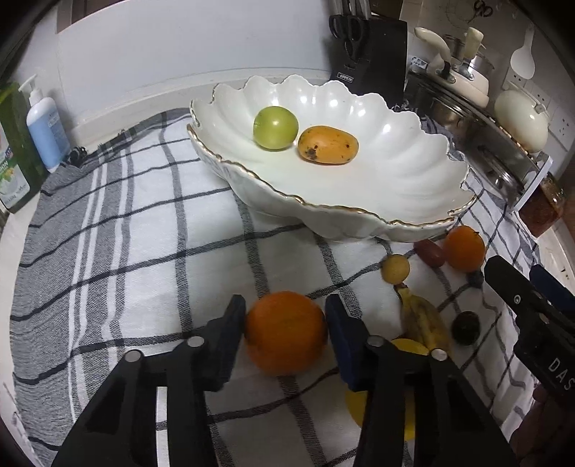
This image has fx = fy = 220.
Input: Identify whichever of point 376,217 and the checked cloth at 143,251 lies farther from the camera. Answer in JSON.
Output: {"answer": "checked cloth at 143,251"}
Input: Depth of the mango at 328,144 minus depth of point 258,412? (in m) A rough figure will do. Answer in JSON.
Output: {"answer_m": 0.10}
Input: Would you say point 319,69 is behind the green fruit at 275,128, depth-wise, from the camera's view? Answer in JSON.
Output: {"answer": true}
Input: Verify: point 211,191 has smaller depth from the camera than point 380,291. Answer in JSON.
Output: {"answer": false}
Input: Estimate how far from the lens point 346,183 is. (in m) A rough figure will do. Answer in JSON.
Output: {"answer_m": 0.21}
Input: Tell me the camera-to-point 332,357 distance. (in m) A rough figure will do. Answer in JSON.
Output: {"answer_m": 0.12}
